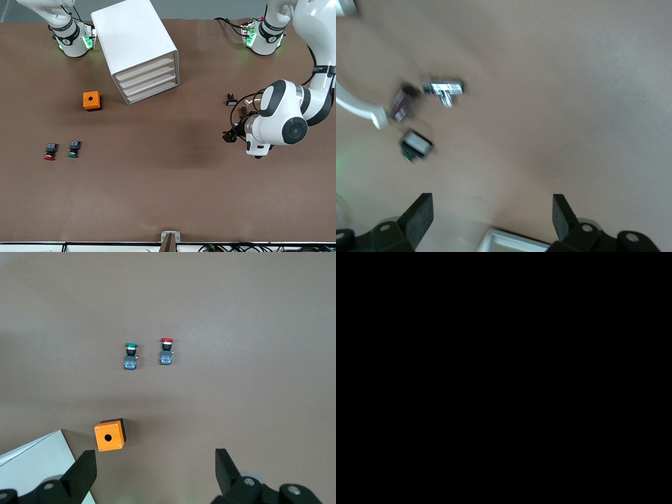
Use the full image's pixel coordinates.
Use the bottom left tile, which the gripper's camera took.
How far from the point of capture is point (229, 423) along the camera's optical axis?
65.7 cm

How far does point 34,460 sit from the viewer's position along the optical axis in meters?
0.505

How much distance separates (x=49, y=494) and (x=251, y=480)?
100mm

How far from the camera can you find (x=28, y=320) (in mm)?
640

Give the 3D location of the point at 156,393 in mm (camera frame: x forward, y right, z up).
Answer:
(653, -40, -47)

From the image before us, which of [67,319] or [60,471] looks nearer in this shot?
[60,471]

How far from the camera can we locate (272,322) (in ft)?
2.049

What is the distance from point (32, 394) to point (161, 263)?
59.0 cm

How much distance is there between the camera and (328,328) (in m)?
0.622

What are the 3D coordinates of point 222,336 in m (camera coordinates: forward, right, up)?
(0.632, 0.167, 0.133)

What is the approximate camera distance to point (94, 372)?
2.137 ft

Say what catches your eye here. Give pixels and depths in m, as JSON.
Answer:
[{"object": "red button", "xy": [166, 350], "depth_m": 0.623}]

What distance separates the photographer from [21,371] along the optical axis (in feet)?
2.149

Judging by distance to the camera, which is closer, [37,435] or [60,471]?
[60,471]

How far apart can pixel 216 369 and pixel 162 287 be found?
1.004ft

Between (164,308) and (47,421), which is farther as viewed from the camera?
(47,421)

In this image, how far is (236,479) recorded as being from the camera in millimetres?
113

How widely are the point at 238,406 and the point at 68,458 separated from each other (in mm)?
569
